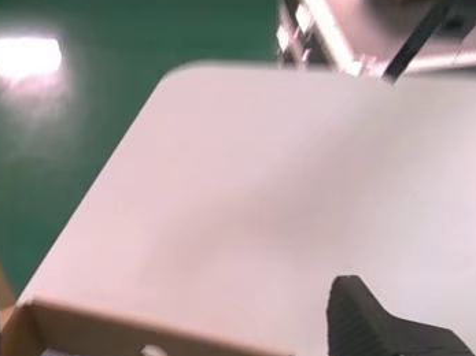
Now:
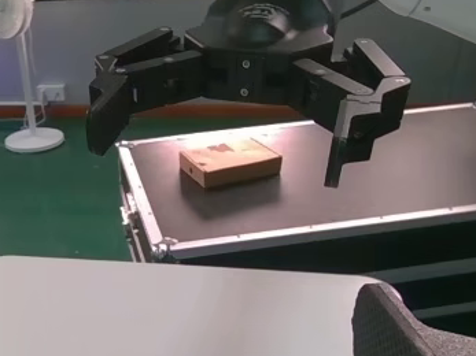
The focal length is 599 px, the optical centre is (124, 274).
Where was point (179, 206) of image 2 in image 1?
[366, 19]
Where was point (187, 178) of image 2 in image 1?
out of view
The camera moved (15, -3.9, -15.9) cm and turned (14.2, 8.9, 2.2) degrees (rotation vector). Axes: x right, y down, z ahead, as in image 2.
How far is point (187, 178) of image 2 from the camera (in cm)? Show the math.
Match in image 1: out of view, so can't triangulate
Depth by eye ≈ 170.4 cm
